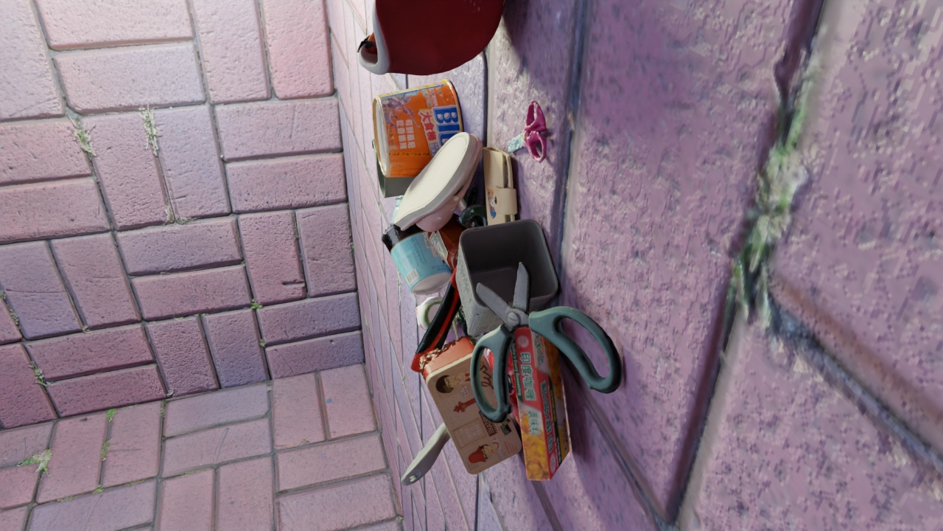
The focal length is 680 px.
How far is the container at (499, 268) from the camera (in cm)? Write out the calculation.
Edges: (470, 228), (493, 329)
Real size across the line of sight: about 11.4 cm
Size in pixels = sqrt((493 - 470)^2 + (329 - 228)^2) = 104 px
Distance = focal length * real size / size in pixels = 680 * 11.4 / 104 = 74.5 cm
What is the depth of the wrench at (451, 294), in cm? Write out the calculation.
Edges: (466, 208), (420, 372)
Real size across the line of sight: about 23.0 cm
Size in pixels = sqrt((466 - 420)^2 + (372 - 208)^2) = 170 px
Distance = focal length * real size / size in pixels = 680 * 23.0 / 170 = 92.0 cm
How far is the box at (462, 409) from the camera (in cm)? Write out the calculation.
Edges: (445, 344), (498, 463)
Real size across the line of sight: about 17.6 cm
Size in pixels = sqrt((498 - 445)^2 + (463 - 344)^2) = 130 px
Distance = focal length * real size / size in pixels = 680 * 17.6 / 130 = 92.1 cm
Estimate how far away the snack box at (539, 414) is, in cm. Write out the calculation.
Edges: (527, 327), (548, 480)
Real size across the line of sight: about 16.0 cm
Size in pixels = sqrt((548 - 527)^2 + (480 - 327)^2) = 154 px
Distance = focal length * real size / size in pixels = 680 * 16.0 / 154 = 70.6 cm
